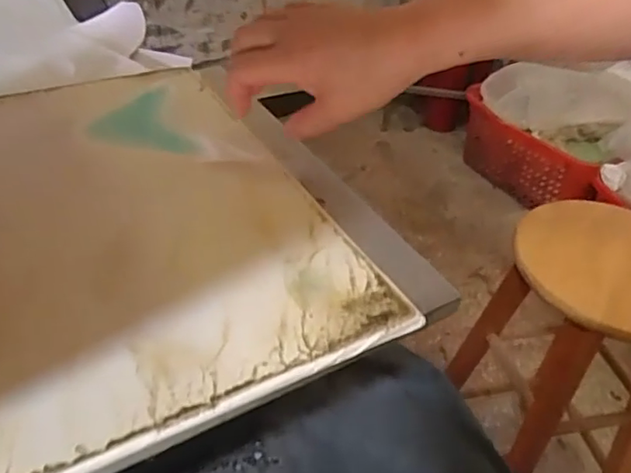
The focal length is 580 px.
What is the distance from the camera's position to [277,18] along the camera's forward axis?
0.41 meters

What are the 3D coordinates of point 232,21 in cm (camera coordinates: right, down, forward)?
(-30.5, -79.5, 214.4)

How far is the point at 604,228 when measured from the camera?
2.691 ft

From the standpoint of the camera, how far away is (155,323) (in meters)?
0.32

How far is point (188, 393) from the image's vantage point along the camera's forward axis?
0.926 ft

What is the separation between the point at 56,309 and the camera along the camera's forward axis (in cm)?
32.4

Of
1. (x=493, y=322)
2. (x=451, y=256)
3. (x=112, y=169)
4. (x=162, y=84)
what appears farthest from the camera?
(x=451, y=256)

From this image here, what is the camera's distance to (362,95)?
39.1 centimetres

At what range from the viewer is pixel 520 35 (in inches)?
13.53

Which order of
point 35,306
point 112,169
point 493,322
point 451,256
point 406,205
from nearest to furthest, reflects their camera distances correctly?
point 35,306 → point 112,169 → point 493,322 → point 451,256 → point 406,205

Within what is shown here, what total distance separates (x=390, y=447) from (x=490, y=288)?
4.612ft

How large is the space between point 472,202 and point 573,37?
5.869ft

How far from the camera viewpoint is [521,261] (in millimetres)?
797

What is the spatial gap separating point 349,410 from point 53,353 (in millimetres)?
202

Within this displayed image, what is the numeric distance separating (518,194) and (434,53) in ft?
5.93

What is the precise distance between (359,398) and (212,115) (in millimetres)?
267

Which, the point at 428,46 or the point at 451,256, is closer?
the point at 428,46

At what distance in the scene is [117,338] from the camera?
1.012 ft

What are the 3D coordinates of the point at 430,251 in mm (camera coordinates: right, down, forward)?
(365, 48, 1808)

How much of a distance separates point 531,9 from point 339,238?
0.18 meters

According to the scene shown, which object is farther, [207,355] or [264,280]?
[264,280]

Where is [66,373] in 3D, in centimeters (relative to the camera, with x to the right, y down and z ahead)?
(-12.2, 6.7, 28.8)

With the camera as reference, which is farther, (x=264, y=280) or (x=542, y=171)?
(x=542, y=171)
